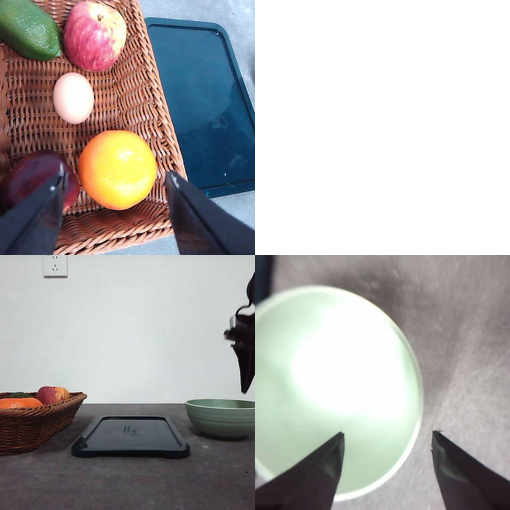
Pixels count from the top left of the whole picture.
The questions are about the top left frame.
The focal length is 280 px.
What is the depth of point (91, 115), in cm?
33.5
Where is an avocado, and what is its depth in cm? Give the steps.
Location: (25, 26)
Opposite edges: (11, 47), (41, 8)
Size in the image = √((41 - 11)² + (47 - 8)²) = 49 px
Actual size ≈ 5.4 cm
Distance from the camera = focal length · actual size / size in the image = 280 · 5.4 / 49 = 30.9 cm
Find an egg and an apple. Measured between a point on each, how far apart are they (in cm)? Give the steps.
Egg: at (73, 97), depth ≈ 29.3 cm
Apple: at (94, 36), depth ≈ 29.5 cm
Gap across the image ≈ 6.8 cm
Depth gap = 29.5 - 29.3 = 0.2 cm
Straight-line distance = √(gap across the image² + depth gap²) = √(6.8² + 0.2²) = 6.8 cm
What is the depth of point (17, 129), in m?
0.302
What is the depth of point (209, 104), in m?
0.412
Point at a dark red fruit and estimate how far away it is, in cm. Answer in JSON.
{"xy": [34, 175], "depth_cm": 23.1}
